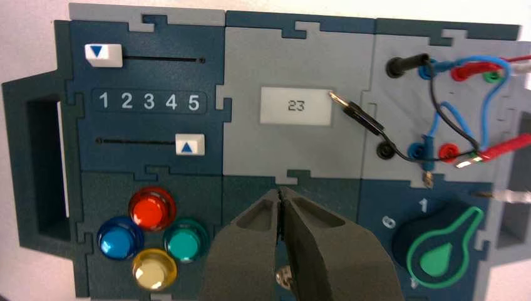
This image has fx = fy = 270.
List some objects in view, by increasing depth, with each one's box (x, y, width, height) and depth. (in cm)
- green button: [420, 243, 33, 34]; 18.1 cm
- red button: [129, 187, 47, 44]; 18.2 cm
- blue button: [97, 217, 46, 43]; 18.6 cm
- green button: [168, 229, 32, 32]; 18.7 cm
- yellow button: [133, 248, 45, 42]; 19.0 cm

